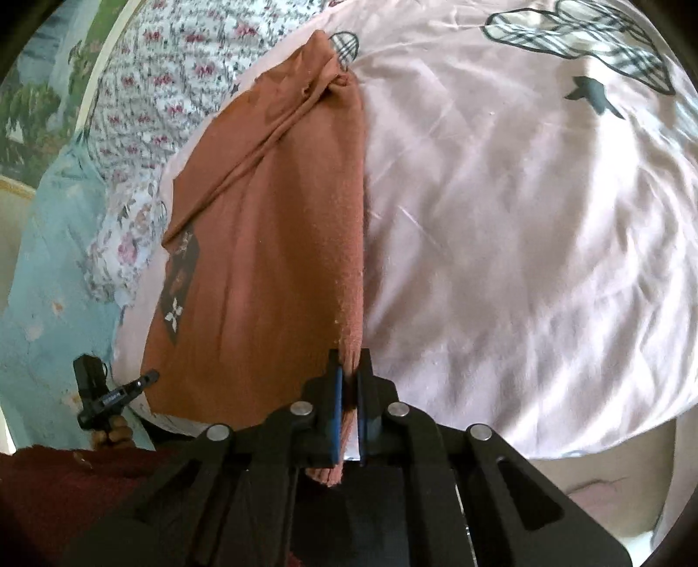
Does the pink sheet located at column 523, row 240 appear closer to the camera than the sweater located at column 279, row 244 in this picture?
Yes
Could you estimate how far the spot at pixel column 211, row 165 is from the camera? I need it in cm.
Approximately 42.3 centimetres
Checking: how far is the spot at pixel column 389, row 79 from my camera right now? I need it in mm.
Approximately 198 millimetres
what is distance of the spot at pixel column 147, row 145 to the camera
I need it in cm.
Approximately 56.8 centimetres
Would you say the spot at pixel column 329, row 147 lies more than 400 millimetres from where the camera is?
No
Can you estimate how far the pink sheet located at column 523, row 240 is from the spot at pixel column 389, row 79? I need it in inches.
Approximately 8.2 inches
